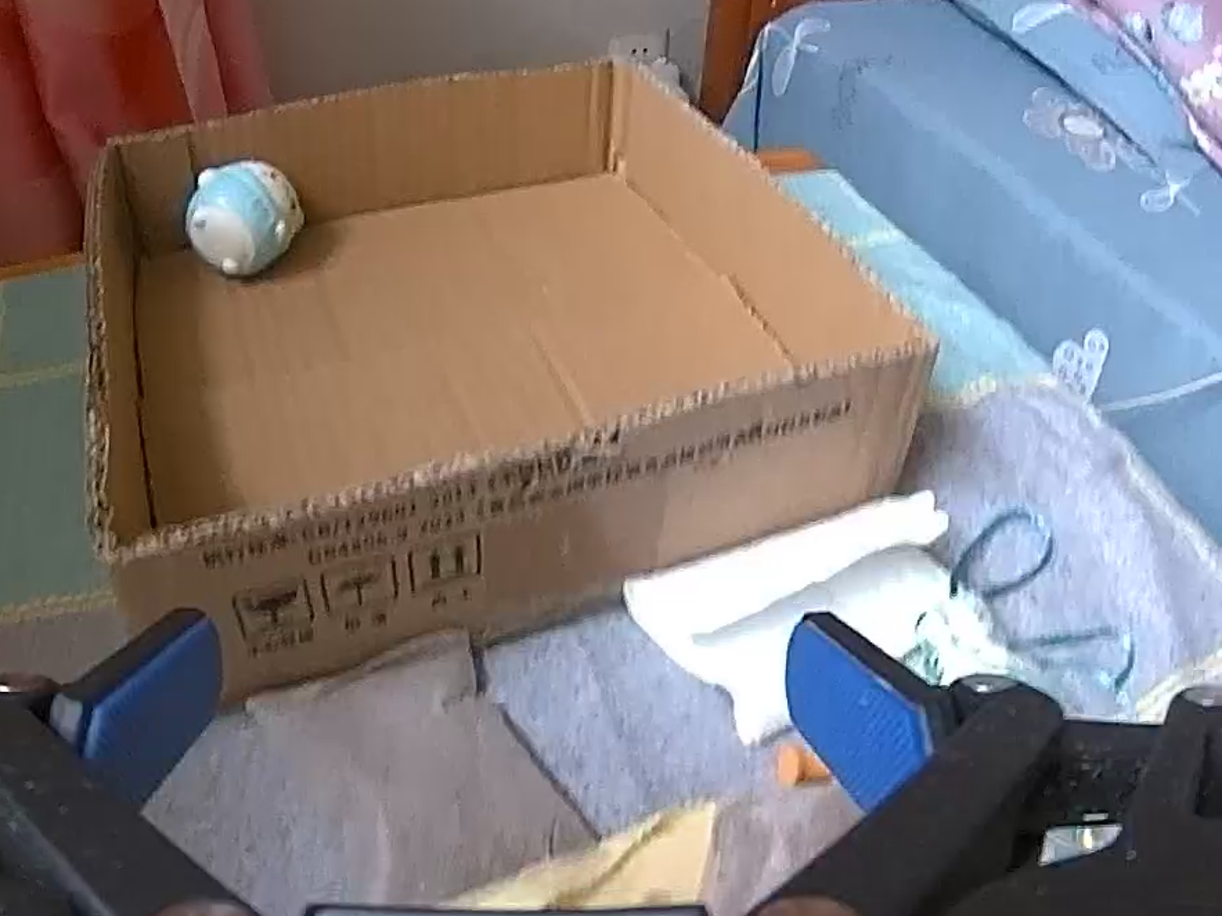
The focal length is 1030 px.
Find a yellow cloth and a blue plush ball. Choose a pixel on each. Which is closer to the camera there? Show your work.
Yellow cloth: pixel (658, 859), depth ≈ 24.7 cm
Blue plush ball: pixel (242, 216), depth ≈ 41.1 cm
Compare the depths: 24.7 < 41.1
Closer to the camera: yellow cloth
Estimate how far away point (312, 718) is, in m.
0.271
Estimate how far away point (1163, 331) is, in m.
0.672
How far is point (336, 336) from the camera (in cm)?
40.6
